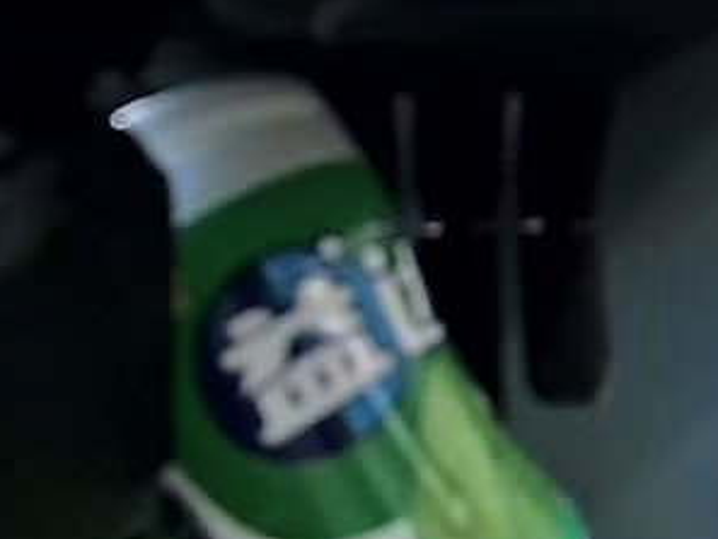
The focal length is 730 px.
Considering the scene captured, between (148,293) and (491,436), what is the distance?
0.04 m

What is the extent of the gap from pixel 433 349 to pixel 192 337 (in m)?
0.03

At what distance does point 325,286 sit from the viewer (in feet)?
0.27

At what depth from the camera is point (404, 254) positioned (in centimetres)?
9.0

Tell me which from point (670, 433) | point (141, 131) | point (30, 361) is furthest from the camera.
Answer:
point (670, 433)

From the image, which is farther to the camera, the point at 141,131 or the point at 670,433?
the point at 670,433

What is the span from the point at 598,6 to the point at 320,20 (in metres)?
0.03

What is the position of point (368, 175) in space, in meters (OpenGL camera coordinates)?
(0.001, 0.012, -0.092)

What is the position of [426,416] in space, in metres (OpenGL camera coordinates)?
(0.008, -0.016, -0.081)

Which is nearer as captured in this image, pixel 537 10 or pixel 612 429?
pixel 537 10

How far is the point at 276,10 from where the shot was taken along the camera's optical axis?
7.9 centimetres

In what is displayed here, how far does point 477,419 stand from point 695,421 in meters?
0.44

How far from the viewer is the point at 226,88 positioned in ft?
0.29

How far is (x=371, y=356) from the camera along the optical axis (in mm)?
80

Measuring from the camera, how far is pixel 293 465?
3.07 inches

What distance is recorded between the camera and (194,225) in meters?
0.08

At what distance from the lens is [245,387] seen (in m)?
0.08

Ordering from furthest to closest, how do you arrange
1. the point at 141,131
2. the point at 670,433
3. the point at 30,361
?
the point at 670,433 > the point at 141,131 > the point at 30,361

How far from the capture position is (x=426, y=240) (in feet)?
0.42

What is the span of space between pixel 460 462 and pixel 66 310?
4.3 centimetres

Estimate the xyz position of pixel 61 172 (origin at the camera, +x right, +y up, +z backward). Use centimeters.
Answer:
(-2.4, 0.8, -6.4)

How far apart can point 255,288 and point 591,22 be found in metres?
0.05
